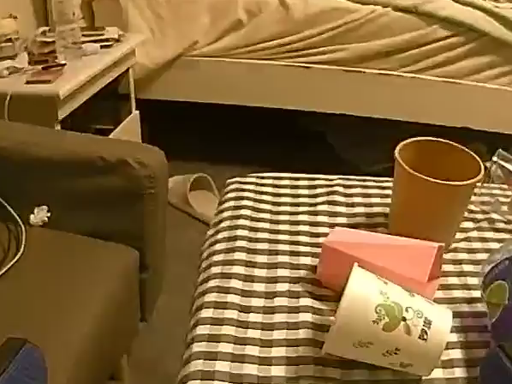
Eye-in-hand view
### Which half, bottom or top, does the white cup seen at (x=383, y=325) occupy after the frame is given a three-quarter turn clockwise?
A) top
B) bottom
A

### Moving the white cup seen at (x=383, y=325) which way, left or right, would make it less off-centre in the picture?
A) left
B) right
A

